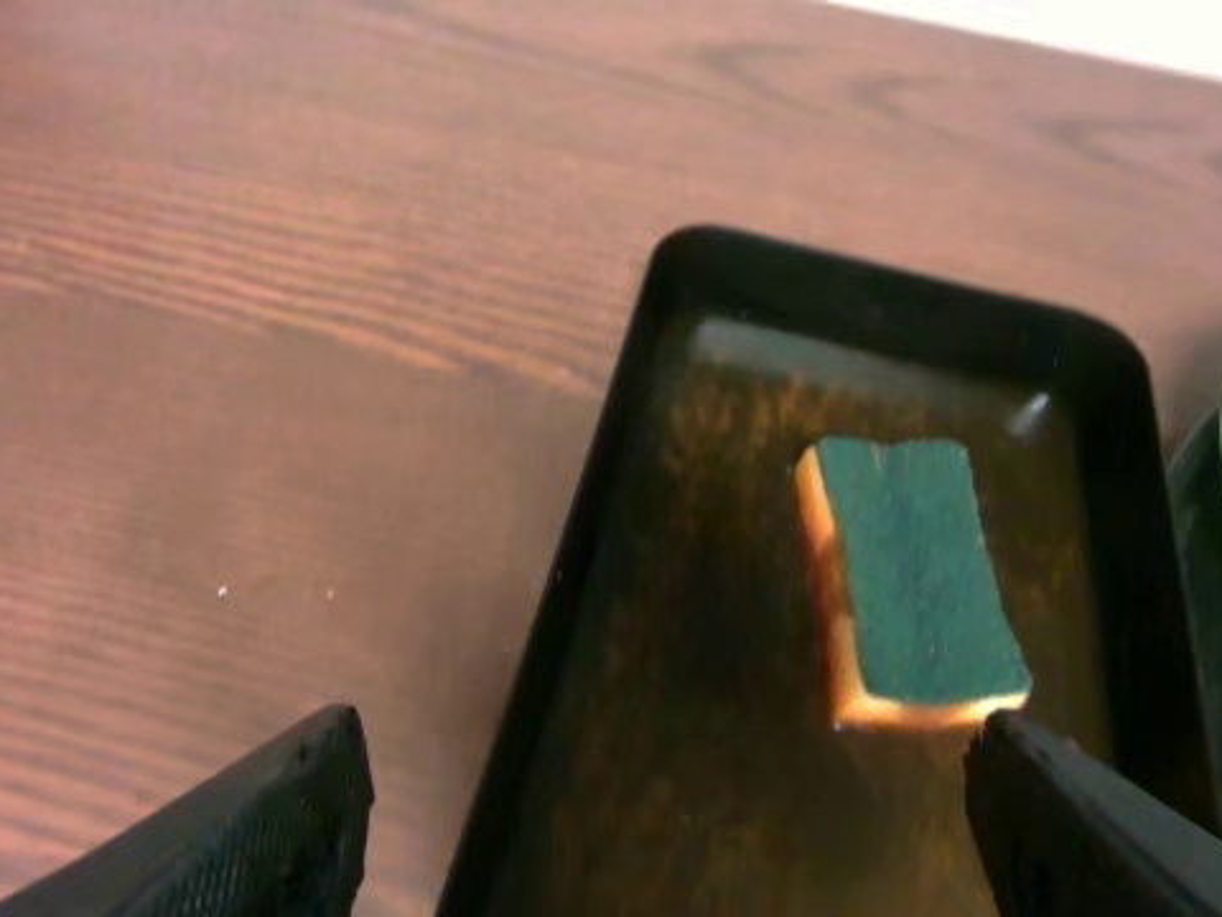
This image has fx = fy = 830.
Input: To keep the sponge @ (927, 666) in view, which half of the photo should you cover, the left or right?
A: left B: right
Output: A
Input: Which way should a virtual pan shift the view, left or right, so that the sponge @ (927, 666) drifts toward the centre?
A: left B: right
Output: B
